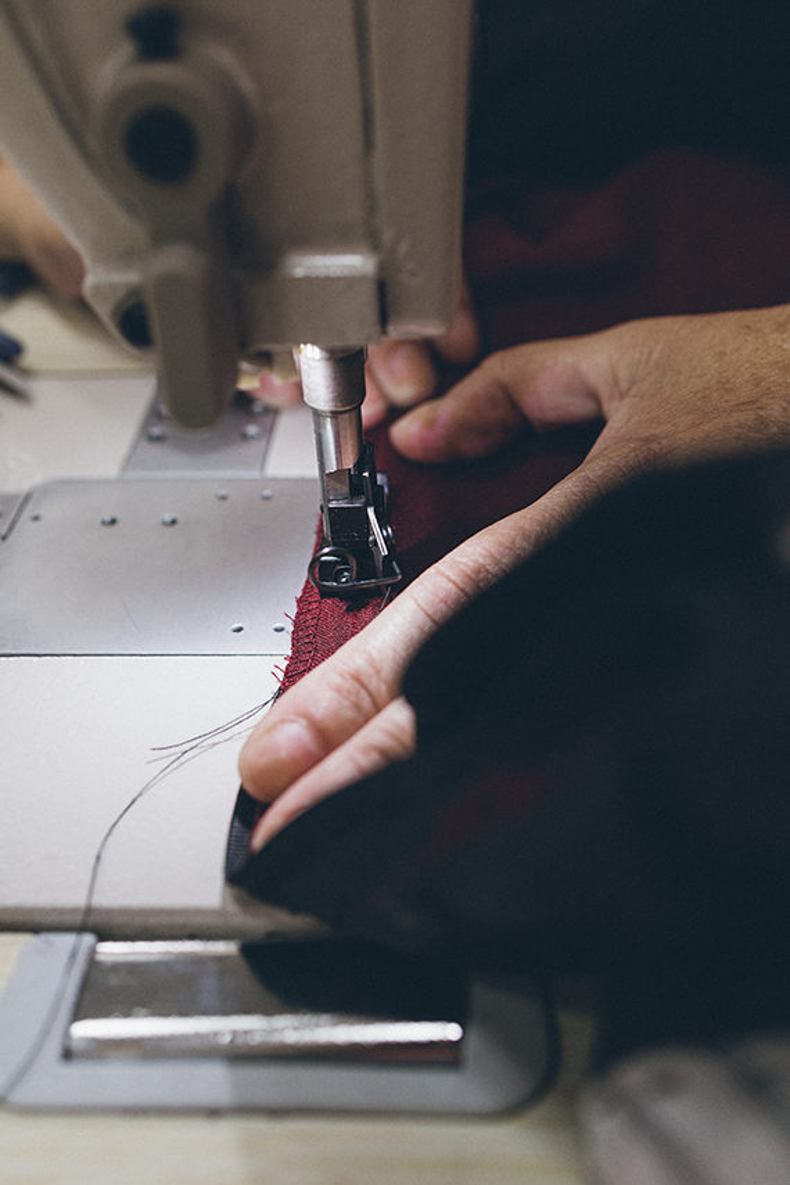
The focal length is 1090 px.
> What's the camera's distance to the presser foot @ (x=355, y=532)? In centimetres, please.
about 24.8 centimetres
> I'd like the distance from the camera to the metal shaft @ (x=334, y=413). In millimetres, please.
about 218 millimetres
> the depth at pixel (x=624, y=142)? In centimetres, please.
about 36.1 centimetres
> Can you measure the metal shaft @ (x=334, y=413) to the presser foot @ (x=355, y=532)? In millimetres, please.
about 37 millimetres
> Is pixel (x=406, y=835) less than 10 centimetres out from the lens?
no
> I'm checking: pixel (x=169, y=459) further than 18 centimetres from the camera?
yes
